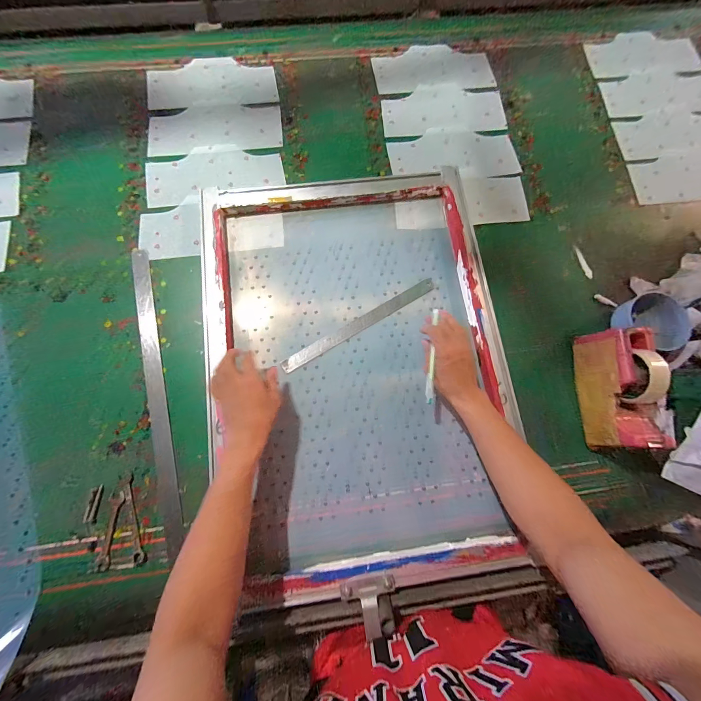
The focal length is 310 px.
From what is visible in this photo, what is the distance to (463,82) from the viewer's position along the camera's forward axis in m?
0.723

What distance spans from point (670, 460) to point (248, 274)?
83.7cm

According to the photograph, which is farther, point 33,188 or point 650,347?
point 33,188

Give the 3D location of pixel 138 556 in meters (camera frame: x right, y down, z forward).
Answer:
(-0.338, 0.330, 0.487)

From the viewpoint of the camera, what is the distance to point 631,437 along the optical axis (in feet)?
1.552

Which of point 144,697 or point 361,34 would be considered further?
point 361,34

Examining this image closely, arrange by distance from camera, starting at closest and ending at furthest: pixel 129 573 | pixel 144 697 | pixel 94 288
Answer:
pixel 144 697, pixel 129 573, pixel 94 288

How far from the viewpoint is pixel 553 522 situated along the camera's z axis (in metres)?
0.383

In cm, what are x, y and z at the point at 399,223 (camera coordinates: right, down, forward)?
(10.2, -26.7, 64.7)

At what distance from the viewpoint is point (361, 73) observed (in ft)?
2.363

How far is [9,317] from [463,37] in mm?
1158

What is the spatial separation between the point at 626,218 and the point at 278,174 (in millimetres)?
757

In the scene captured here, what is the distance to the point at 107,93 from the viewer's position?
0.678 meters

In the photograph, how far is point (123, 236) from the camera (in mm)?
608

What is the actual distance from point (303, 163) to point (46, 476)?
2.477 ft

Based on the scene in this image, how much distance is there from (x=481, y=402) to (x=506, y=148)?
23.47 inches

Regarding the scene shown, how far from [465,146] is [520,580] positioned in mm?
838

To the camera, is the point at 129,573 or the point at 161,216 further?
the point at 161,216

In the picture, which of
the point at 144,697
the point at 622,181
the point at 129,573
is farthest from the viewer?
the point at 622,181

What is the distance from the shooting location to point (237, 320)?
22.92 inches

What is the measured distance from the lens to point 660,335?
1.898ft

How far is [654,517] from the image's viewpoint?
1.776 ft

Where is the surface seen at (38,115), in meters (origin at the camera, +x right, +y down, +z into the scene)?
(-0.675, -0.508, 0.662)
